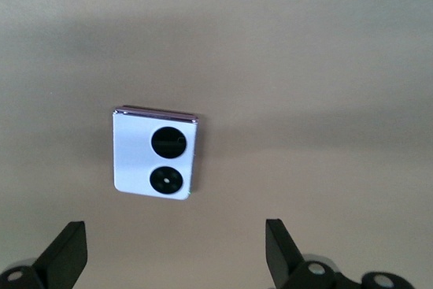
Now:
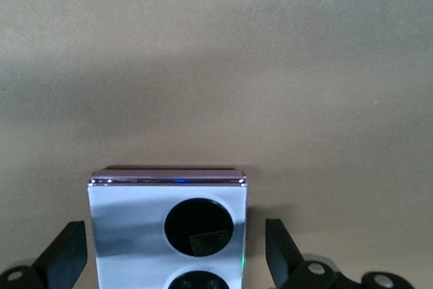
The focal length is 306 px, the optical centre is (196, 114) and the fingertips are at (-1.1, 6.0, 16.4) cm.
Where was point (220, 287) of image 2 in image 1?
[178, 177]
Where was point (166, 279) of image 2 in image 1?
[149, 169]
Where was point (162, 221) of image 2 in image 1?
[150, 137]
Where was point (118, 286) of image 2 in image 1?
[124, 168]
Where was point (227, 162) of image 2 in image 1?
[190, 111]
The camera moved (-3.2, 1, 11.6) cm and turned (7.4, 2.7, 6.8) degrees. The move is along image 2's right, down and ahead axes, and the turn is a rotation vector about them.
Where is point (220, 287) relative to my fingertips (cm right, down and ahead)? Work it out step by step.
Same point in image 1: (178, 177)
Lens distortion: small
With the camera's turn undone = (178, 177) rotated by (-7.4, -2.7, -6.8) degrees = (173, 222)
Shift in y = 222 − 287 = -65 px
Pixels from centre = 222 − 114 = 108 px
Depth = (focal length × move down − pixels from centre × move ahead) ÷ shift = (306 × 1 − 108 × 11.6) ÷ (-65) = (306 − 1252.8) ÷ (-65) = -946.8 ÷ (-65) = 14.6 cm
Right of the camera = (x − centre x) × depth ÷ focal length = (220 − 196) × 14.6 ÷ 306 = 1.1 cm
Down from the camera = (y − centre y) × depth ÷ focal length = (287 − 114) × 14.6 ÷ 306 = 8.3 cm
From the fingertips = (right, down, depth) − fingertips = (1.1, 8.3, 14.6) − (-1.1, 6.0, 16.4) = (2.2, 2.3, -1.8) cm
If I closed now, would that point be between the fingertips? no
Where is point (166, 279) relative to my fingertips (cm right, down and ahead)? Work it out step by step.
Same point in image 1: (149, 169)
Lens distortion: small
With the camera's turn undone = (149, 169) rotated by (-7.4, -2.7, -6.8) degrees = (142, 218)
Shift in y = 218 − 279 = -61 px
Pixels from centre = 218 − 114 = 104 px
Depth = (focal length × move down − pixels from centre × move ahead) ÷ shift = (306 × 1 − 104 × 11.6) ÷ (-61) = (306 − 1206.4) ÷ (-61) = -900.4 ÷ (-61) = 14.8 cm
Right of the camera = (x − centre x) × depth ÷ focal length = (166 − 196) × 14.8 ÷ 306 = -1.5 cm
Down from the camera = (y − centre y) × depth ÷ focal length = (279 − 114) × 14.8 ÷ 306 = 8.0 cm
From the fingertips = (right, down, depth) − fingertips = (-1.5, 8.0, 14.8) − (-1.1, 6.0, 16.4) = (-0.4, 2.0, -1.6) cm
If I closed now, would that point be between the fingertips? no
